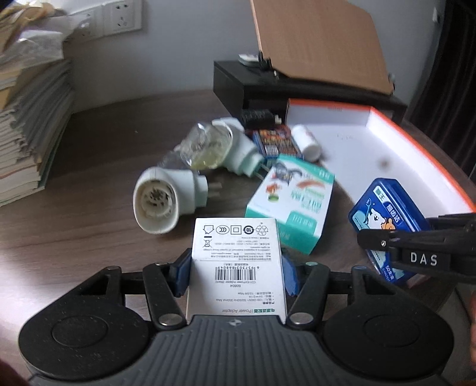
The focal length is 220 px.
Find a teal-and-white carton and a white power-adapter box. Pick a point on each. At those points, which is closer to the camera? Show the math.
Teal-and-white carton: pixel (293, 194), depth ~ 21.2 cm
White power-adapter box: pixel (237, 266), depth ~ 13.3 cm
Depths: 13.3 < 21.2
Closer to the camera: white power-adapter box
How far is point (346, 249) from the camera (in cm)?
20.8
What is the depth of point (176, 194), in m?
0.182
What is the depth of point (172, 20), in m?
0.344
